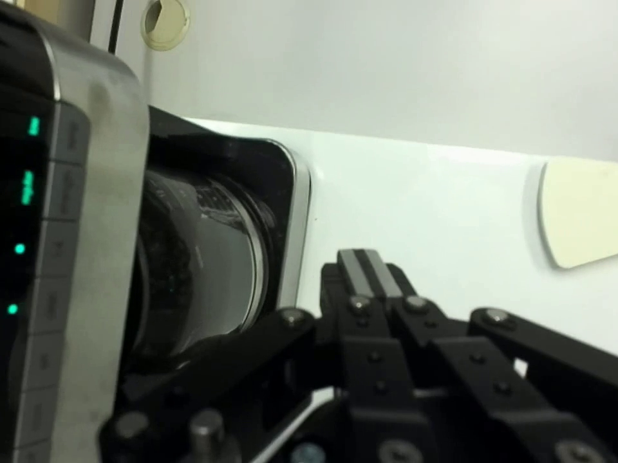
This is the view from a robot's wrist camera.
### How far away does the keys at 50,303 sit from the point where this was shot? Give it in centimeters. Number only.
13.1

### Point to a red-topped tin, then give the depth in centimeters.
no red-topped tin in view

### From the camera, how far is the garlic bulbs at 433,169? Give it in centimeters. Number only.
garlic bulbs not visible

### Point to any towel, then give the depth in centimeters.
can't see any towel

### How far off is the green lights at 20,249 from whoever took this picture? Give it in centimeters. Number only.
12.2

